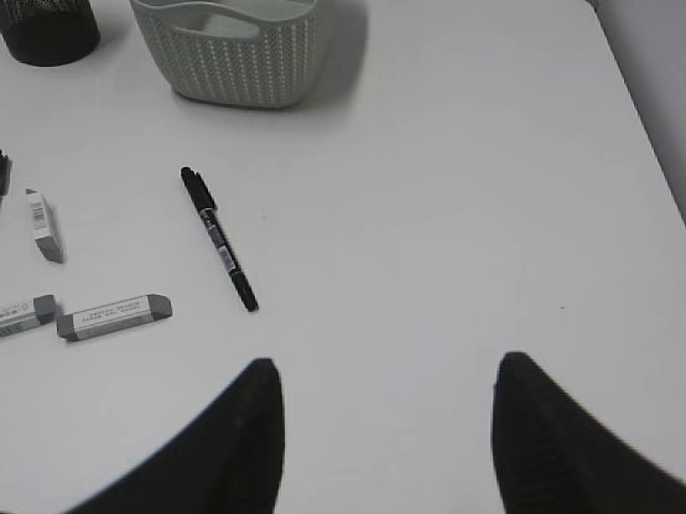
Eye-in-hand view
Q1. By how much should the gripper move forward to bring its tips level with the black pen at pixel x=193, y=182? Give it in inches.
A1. Close to 13.5 in.

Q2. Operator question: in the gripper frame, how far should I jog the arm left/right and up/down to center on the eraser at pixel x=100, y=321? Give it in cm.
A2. The gripper should go 17.4 cm to the left and 10.8 cm down.

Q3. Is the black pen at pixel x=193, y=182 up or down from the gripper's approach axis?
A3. It's down in the gripper's frame.

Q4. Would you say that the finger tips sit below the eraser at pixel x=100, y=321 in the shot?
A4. Yes.

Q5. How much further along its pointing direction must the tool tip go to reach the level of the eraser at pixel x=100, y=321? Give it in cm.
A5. Close to 23.3 cm.

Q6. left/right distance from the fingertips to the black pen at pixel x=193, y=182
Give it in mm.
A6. Estimate: 140 mm to the left.

